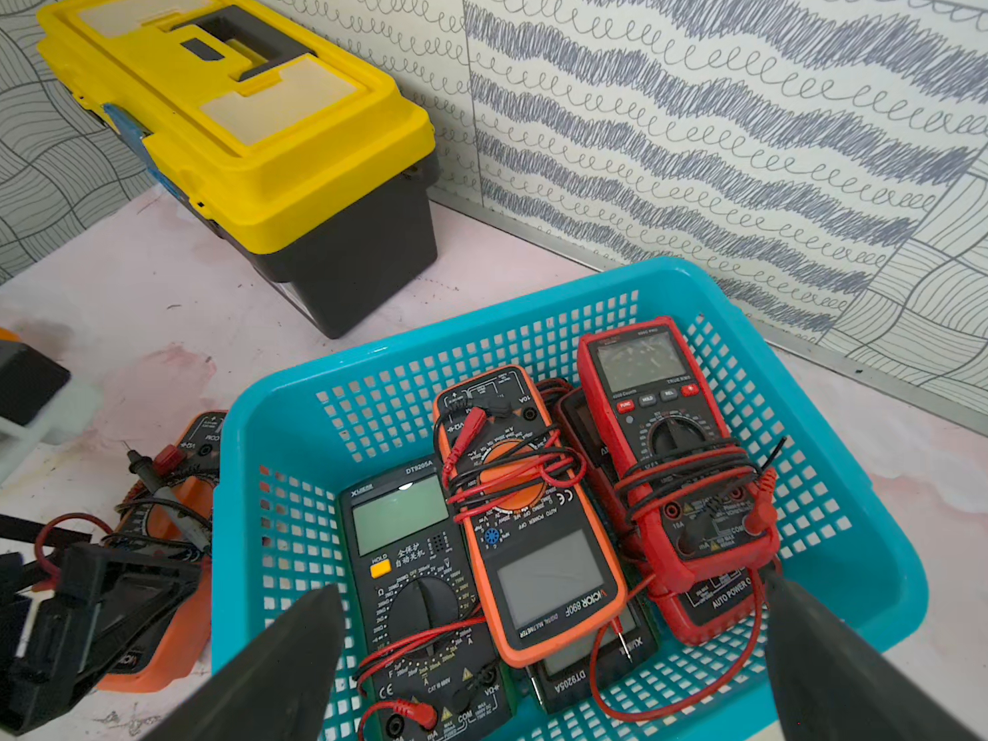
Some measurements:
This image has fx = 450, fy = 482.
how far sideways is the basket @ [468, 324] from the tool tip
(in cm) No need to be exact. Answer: left: 6 centimetres
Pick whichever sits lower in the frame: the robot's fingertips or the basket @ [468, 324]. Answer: the robot's fingertips
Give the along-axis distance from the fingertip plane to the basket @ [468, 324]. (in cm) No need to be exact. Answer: 23 centimetres
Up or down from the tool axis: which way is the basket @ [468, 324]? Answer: down
